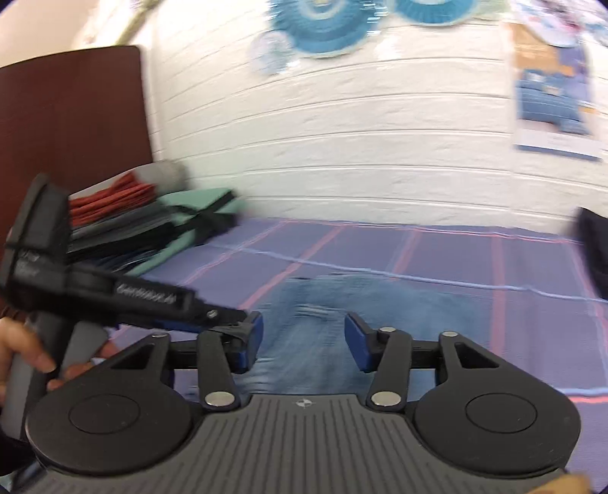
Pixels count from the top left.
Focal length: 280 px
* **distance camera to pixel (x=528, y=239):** 39.2 cm
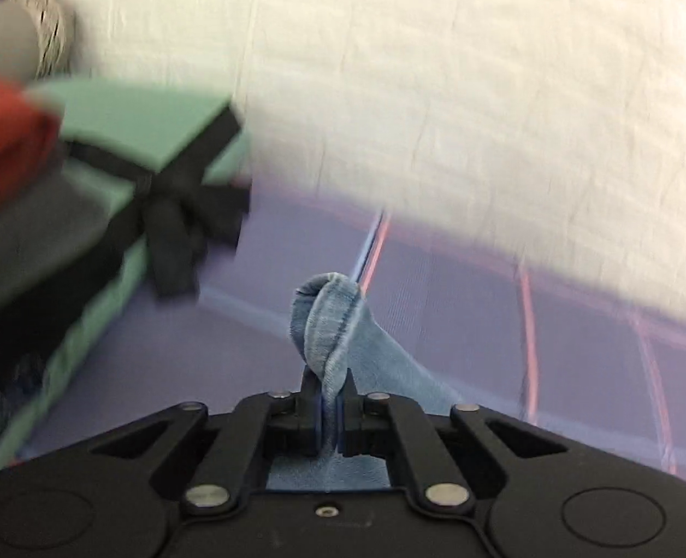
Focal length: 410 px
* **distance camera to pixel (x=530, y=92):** 33.3 cm
